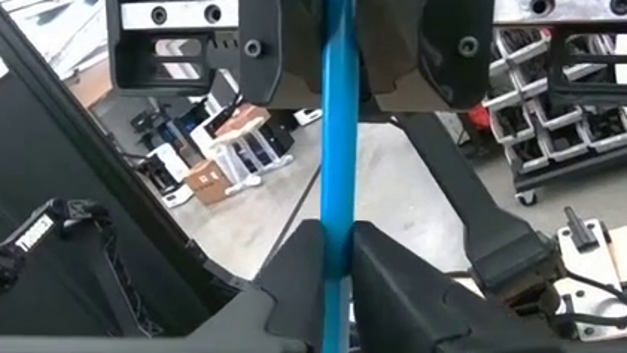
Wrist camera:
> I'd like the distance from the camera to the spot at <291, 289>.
7.1 centimeters
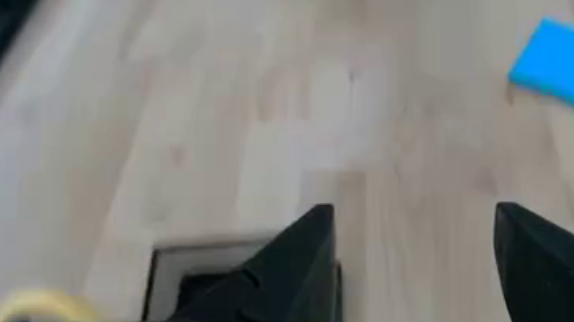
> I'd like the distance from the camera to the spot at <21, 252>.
39.2 centimeters
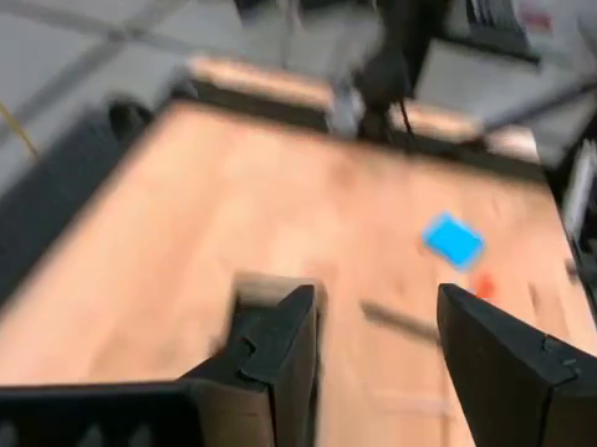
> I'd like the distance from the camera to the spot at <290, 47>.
277.4 centimeters
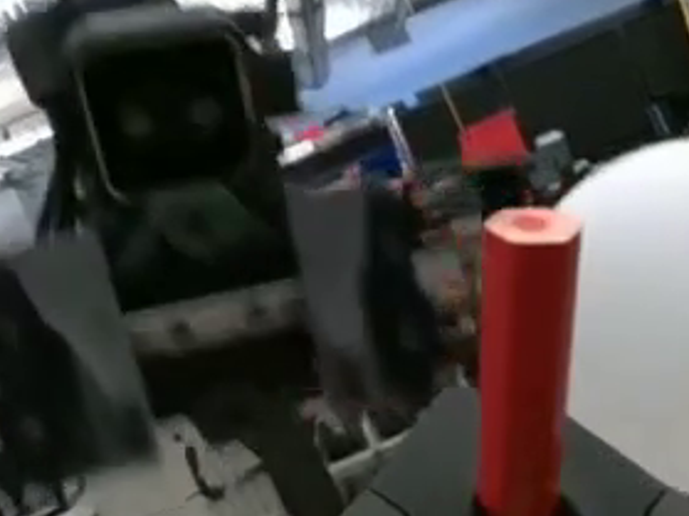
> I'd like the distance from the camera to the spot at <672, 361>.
34.6 centimeters
